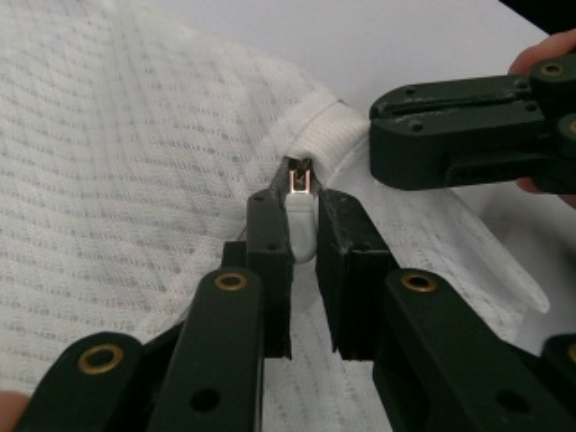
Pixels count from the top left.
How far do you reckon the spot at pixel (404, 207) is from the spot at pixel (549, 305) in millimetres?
94 millimeters
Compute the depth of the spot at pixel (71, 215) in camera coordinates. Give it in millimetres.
120 millimeters
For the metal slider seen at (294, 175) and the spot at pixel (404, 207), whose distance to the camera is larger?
the spot at pixel (404, 207)
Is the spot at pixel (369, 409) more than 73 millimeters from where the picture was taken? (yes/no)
yes
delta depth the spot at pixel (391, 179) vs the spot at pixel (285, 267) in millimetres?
31 millimeters
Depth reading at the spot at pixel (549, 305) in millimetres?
175 millimeters
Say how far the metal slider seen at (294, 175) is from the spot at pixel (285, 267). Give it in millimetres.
34 millimeters
